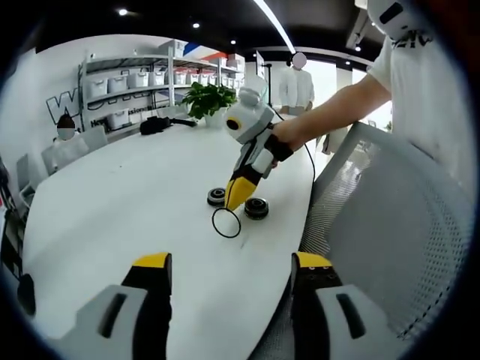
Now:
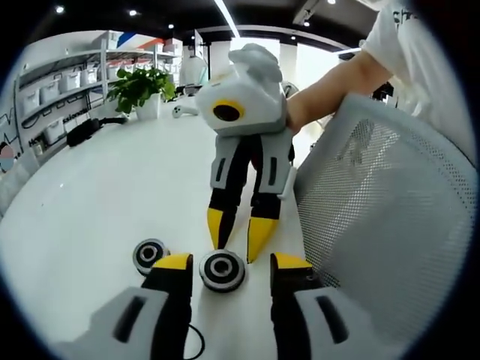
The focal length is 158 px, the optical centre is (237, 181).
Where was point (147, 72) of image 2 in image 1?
[217, 88]
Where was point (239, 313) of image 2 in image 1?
[258, 230]
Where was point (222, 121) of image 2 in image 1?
moved
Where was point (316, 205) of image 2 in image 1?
[325, 197]
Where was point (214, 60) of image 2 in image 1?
[274, 80]
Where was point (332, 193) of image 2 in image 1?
[335, 188]
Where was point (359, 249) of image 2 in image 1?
[343, 220]
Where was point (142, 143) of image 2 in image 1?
[213, 143]
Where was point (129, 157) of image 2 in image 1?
[203, 150]
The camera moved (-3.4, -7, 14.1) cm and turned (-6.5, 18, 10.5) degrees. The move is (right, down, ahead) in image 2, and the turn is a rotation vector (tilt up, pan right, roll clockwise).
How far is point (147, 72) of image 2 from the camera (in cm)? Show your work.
In image 1: (217, 88)
Lens distortion: too large to triangulate
Depth by eye ≈ 52.5 cm
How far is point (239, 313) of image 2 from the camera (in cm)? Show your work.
In image 1: (258, 230)
Lens distortion: too large to triangulate
Depth by eye ≈ 10.6 cm
